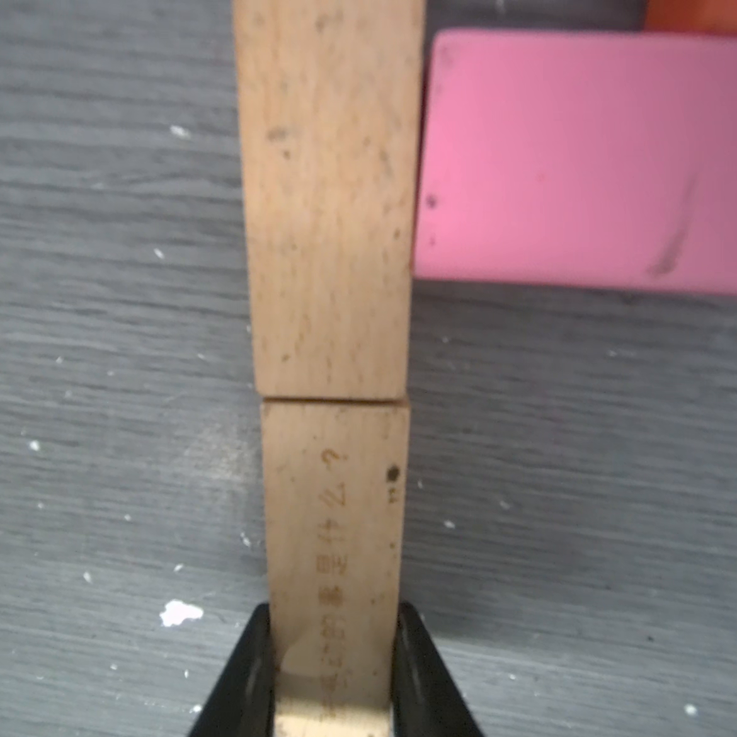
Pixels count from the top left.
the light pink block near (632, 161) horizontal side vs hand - right
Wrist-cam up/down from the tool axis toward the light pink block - up
